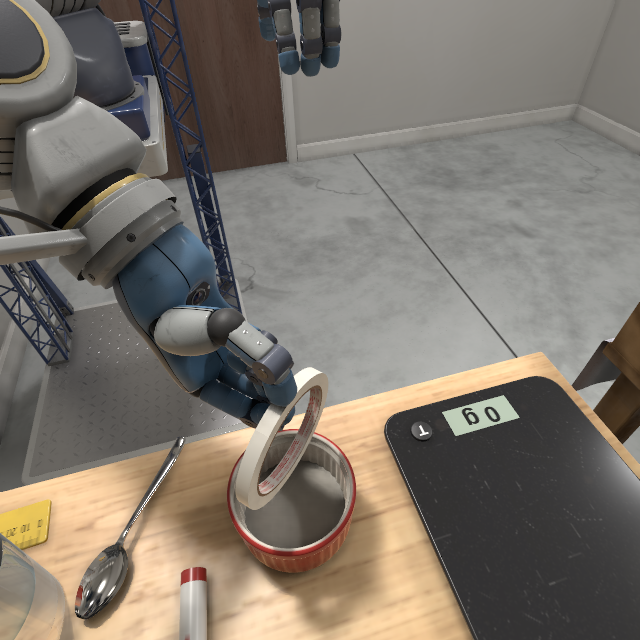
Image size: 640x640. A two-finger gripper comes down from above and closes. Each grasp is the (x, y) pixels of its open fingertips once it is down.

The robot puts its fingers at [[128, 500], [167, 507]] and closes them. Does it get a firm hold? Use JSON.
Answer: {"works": true}

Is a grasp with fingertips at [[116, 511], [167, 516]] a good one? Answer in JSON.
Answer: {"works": true}

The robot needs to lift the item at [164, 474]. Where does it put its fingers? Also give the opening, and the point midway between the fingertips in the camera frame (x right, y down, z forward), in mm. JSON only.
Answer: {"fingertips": [[117, 495], [158, 554]], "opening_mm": 62, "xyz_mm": [-139, 154, 327]}

